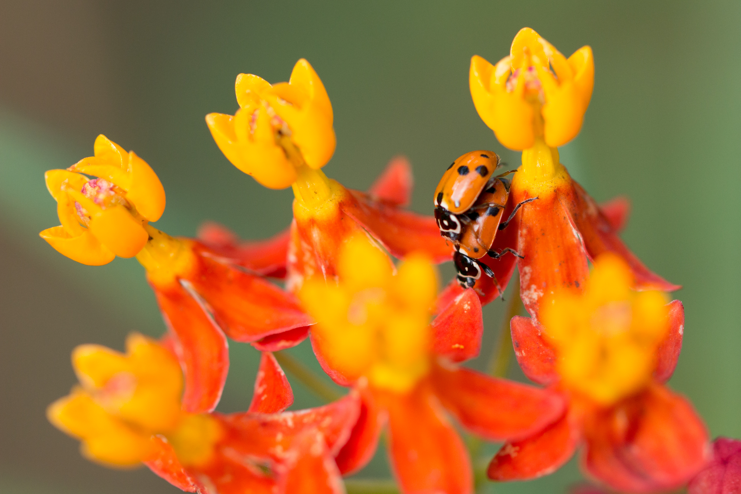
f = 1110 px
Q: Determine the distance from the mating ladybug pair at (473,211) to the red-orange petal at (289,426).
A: About 0.6 inches apart.
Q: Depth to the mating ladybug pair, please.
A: Looks like 2.1 inches.
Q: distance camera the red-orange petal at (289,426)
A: Roughly 1.9 inches from the viewpoint.
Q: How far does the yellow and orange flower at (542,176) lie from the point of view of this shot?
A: The yellow and orange flower at (542,176) sits about 2.1 inches away.
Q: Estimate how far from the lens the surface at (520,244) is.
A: Close to 2.1 inches.
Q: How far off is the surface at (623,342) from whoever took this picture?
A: That's 1.7 inches.
